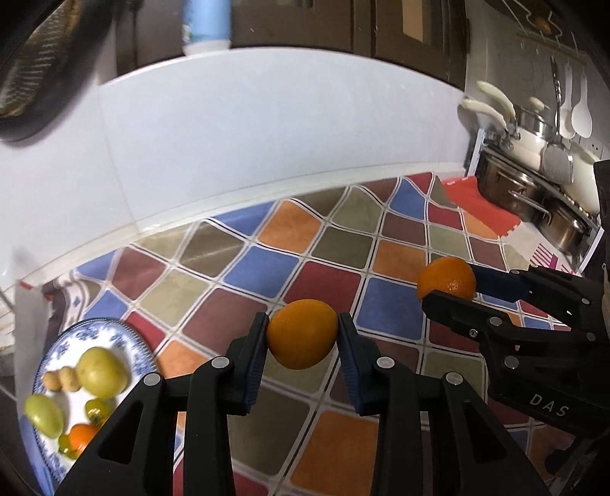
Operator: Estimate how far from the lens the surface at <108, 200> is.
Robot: It's about 21.2 centimetres away.
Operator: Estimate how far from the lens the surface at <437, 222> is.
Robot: It's about 34.7 centimetres away.
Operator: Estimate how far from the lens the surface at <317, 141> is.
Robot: It's about 29.9 centimetres away.
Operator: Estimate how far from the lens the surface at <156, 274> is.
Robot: It's about 25.9 centimetres away.
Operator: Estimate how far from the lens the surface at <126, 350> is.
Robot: It's about 17.0 centimetres away.
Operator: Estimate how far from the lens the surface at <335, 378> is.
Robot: It's about 17.4 centimetres away.
